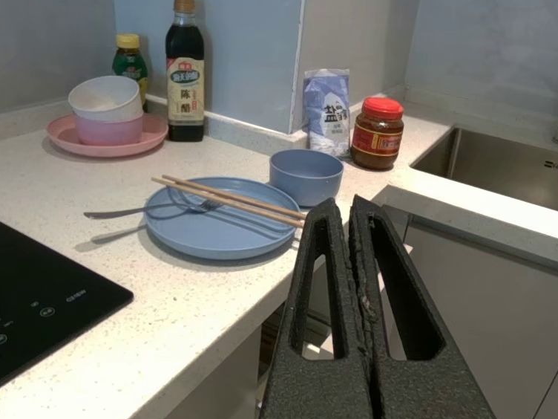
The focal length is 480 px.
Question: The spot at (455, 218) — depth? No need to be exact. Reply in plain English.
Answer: It's 79 cm away.

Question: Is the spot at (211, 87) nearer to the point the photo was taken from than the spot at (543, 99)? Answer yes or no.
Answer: yes

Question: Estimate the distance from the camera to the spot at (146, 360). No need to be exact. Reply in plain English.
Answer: That's 43 cm.

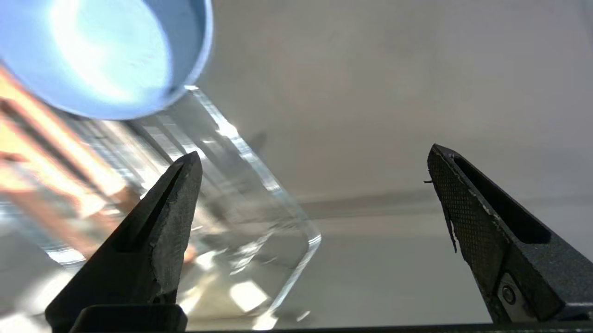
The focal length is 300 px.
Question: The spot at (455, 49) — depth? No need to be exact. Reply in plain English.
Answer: It's 21 cm away.

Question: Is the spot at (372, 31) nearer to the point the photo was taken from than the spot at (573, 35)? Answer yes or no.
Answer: no

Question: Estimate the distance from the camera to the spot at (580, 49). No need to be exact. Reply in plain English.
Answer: That's 18 cm.

